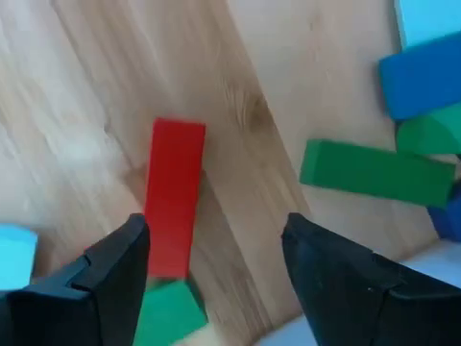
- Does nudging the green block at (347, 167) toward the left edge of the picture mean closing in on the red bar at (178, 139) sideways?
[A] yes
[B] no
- A
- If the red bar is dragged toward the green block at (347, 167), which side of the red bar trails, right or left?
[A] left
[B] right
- A
